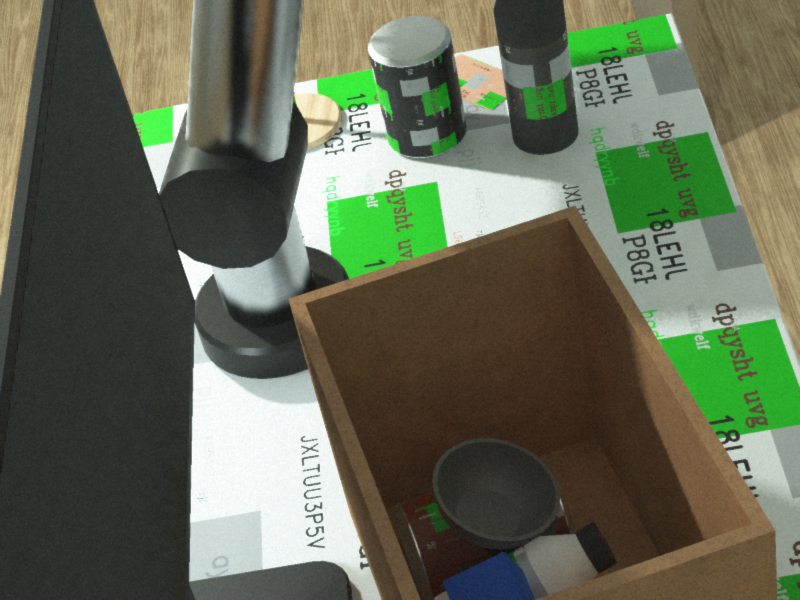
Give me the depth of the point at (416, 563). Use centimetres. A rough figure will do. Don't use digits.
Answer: one hundred fifteen centimetres
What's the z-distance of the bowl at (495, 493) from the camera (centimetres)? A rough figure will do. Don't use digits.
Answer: one hundred thirteen centimetres
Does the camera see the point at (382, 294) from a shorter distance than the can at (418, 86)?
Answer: yes
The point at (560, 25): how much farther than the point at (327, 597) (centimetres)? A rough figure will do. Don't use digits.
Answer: twenty-five centimetres
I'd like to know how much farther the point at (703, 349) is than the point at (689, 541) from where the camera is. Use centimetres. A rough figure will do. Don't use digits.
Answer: twenty-four centimetres
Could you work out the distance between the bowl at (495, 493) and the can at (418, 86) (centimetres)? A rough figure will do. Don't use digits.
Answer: forty-nine centimetres
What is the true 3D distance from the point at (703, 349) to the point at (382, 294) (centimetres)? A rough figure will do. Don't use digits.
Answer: thirty-two centimetres
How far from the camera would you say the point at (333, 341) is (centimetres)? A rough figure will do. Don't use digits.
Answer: one hundred fourteen centimetres
